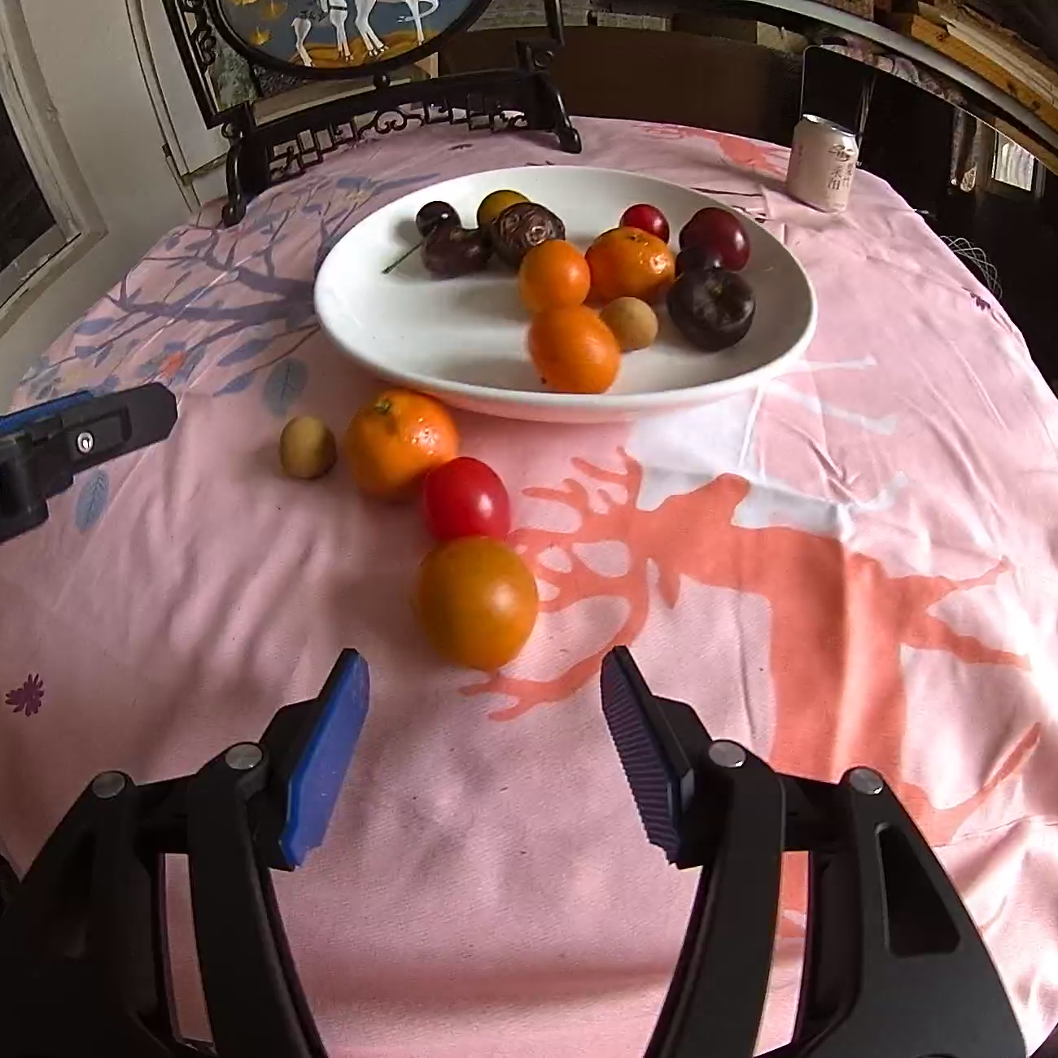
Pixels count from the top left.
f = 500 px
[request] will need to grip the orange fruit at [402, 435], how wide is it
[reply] 4.0 cm
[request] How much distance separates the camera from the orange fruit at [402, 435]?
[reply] 16.2 cm
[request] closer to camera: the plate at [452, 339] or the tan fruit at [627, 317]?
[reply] the tan fruit
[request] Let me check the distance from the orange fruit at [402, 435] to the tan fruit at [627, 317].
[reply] 11.1 cm
